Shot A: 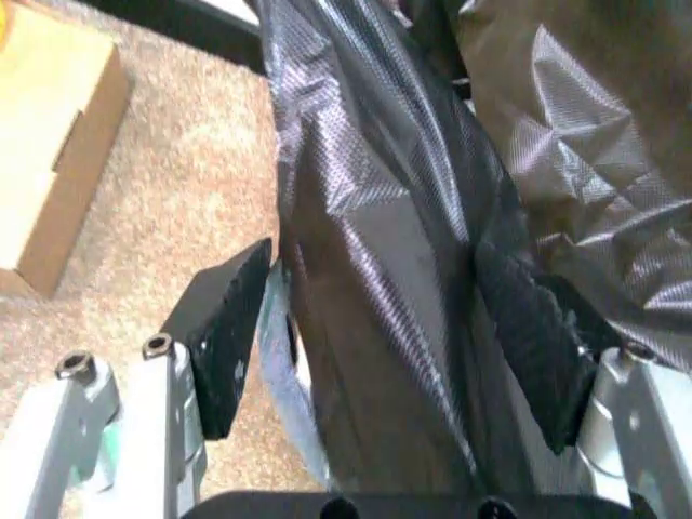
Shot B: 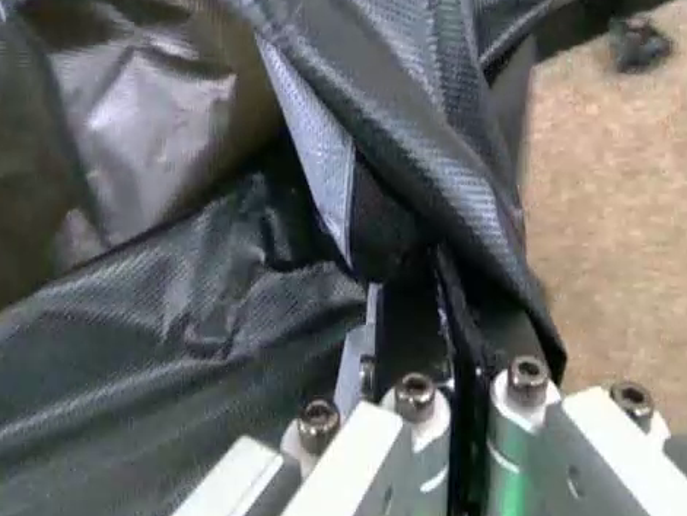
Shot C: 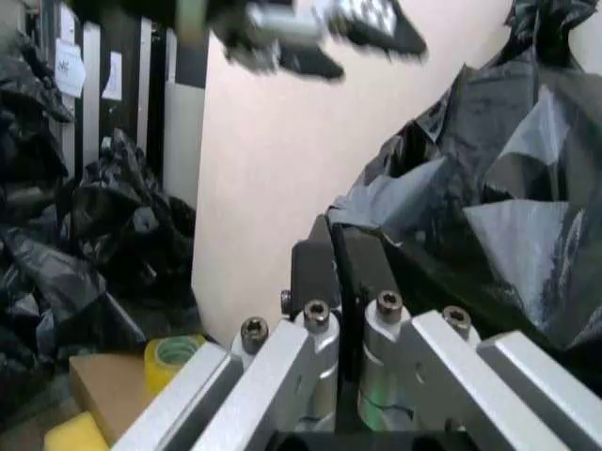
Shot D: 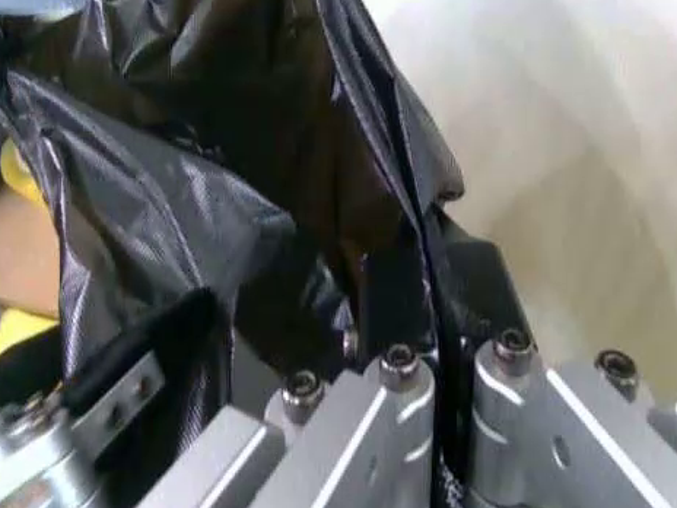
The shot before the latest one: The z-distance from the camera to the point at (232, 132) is 0.656 metres.
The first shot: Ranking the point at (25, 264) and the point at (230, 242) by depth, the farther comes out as the point at (230, 242).
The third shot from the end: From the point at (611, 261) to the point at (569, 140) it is 0.106 metres.
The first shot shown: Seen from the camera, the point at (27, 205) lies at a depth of 0.266 metres.
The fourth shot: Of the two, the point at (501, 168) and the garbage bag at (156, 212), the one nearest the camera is the garbage bag at (156, 212).
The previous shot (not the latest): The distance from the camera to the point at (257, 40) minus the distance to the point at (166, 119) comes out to -0.906 metres.
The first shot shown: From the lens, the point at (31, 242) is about 0.267 metres away.
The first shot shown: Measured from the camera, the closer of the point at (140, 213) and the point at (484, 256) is the point at (484, 256).
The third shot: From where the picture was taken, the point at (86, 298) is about 0.617 metres away.
